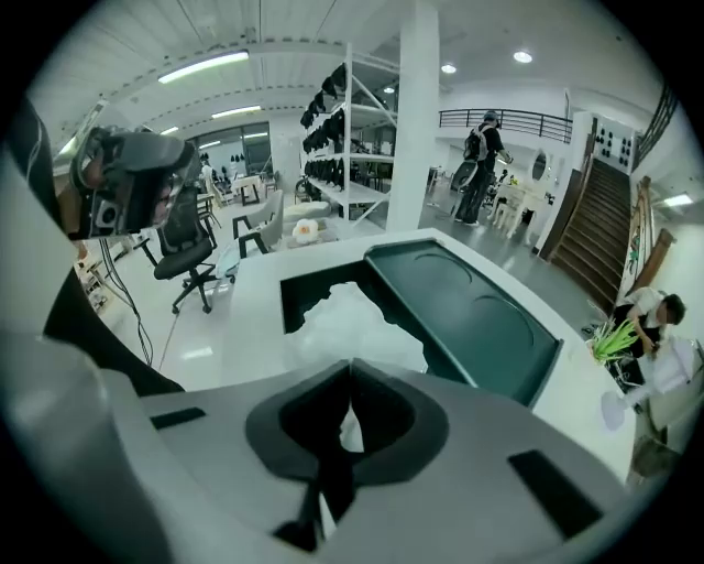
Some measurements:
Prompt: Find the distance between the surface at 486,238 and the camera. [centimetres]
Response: I'd estimate 191.0 cm.

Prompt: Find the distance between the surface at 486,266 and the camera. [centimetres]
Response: I'd estimate 35.2 cm.

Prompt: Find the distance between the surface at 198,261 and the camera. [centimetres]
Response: I'd estimate 106.1 cm.

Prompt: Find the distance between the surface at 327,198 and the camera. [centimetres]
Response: I'd estimate 292.0 cm.

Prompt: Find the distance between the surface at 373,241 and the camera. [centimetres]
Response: I'd estimate 42.6 cm.

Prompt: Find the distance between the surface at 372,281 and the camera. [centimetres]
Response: I'd estimate 22.7 cm.

